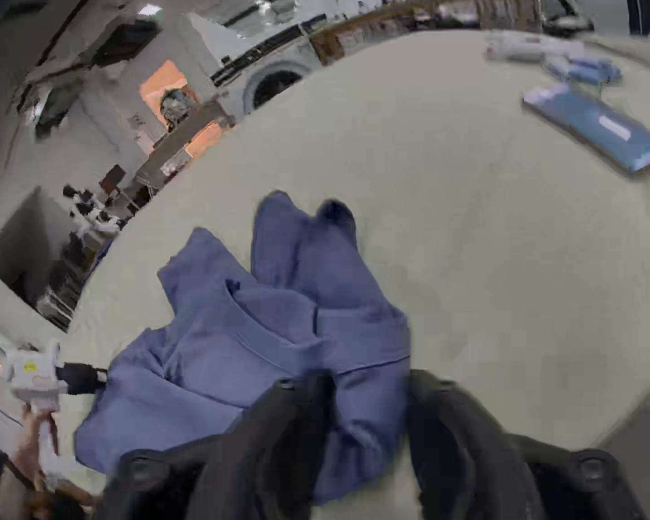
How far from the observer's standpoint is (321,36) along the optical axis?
1113mm

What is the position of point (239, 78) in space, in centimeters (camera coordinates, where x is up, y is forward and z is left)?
(100.7, 118.4, 52.0)

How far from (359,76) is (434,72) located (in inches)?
8.55

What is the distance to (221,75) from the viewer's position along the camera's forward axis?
1155mm

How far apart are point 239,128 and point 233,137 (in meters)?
0.072

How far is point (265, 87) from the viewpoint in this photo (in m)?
1.275

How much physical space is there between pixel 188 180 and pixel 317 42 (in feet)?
3.777

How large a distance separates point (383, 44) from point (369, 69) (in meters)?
0.404

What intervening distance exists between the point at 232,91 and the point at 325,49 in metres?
0.583

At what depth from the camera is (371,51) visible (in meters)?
0.664

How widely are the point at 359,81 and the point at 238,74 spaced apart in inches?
44.50

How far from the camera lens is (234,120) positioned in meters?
1.374

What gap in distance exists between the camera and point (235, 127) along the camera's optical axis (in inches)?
32.44

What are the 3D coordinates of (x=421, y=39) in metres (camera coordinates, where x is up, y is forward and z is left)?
(0.665, 0.540, -0.256)

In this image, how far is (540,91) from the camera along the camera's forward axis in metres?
0.158

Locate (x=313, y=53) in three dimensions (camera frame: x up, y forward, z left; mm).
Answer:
(1157, 1152, 113)

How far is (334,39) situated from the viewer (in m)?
1.145

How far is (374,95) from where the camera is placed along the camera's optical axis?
14.11 inches
